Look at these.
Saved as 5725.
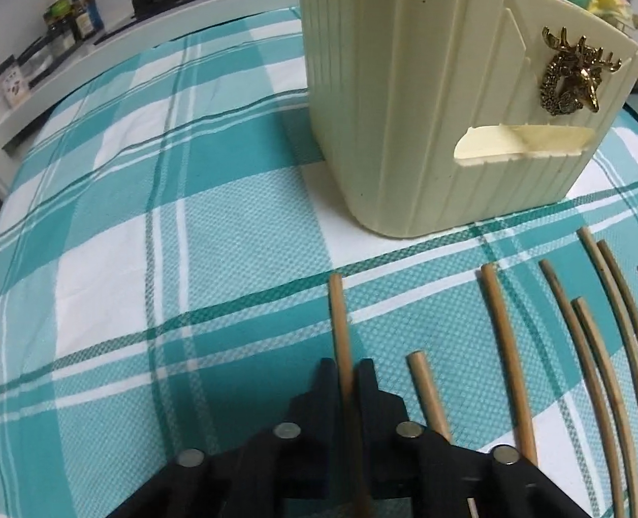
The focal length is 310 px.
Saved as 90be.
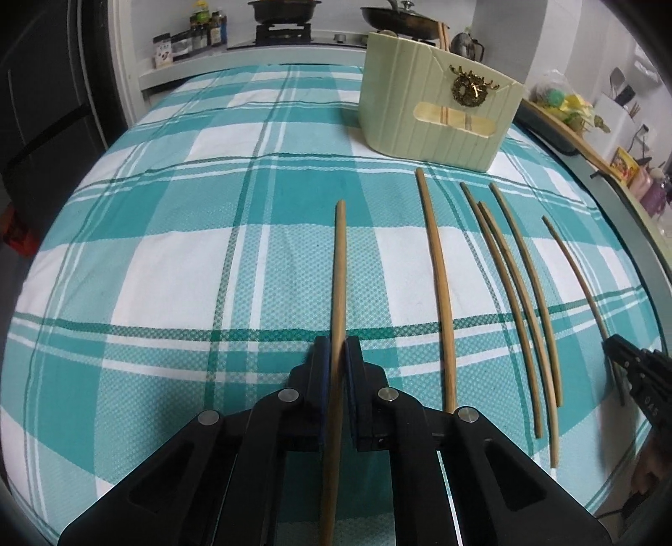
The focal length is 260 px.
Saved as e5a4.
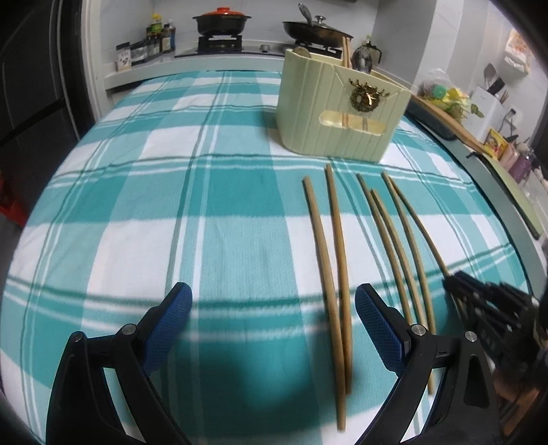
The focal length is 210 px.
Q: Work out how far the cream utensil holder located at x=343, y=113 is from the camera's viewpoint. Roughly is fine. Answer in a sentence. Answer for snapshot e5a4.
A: I'd estimate 214 millimetres.
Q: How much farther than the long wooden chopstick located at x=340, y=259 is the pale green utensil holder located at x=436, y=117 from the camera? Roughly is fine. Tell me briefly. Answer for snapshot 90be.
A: Roughly 41 millimetres.
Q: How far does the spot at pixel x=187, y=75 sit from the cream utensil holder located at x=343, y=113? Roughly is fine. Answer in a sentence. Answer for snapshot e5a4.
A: It's about 548 millimetres.
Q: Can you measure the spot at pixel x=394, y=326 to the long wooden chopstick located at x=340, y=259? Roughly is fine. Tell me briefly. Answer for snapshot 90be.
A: roughly 51 millimetres
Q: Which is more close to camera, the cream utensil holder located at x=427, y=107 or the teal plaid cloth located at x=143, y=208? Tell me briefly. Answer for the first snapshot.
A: Closer: the cream utensil holder
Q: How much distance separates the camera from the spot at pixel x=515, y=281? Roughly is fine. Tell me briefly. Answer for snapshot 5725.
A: Looks like 135 millimetres.
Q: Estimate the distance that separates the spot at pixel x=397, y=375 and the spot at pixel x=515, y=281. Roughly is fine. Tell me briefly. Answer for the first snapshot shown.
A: About 78 millimetres, straight-line.
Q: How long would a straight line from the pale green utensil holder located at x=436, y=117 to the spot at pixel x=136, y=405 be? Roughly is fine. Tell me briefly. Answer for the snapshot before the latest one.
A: Around 318 millimetres, point to point.
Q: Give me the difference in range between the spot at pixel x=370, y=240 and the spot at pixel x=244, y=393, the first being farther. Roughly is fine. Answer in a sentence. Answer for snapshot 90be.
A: That's about 62 millimetres.
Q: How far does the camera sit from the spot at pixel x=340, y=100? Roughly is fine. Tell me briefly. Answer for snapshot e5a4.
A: Looks like 200 millimetres.
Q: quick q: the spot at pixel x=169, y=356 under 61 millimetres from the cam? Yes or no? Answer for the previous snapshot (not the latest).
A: No
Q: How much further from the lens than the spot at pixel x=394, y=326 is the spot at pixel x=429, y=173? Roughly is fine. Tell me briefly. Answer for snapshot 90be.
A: Approximately 92 millimetres.
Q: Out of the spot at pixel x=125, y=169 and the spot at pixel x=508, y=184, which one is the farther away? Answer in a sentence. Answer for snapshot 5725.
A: The spot at pixel x=125, y=169 is further.
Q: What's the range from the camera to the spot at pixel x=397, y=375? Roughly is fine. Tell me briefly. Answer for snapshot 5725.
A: Depth: 118 millimetres.
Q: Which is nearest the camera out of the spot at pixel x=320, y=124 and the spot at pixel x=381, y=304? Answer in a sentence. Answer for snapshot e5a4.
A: I'd say the spot at pixel x=381, y=304.
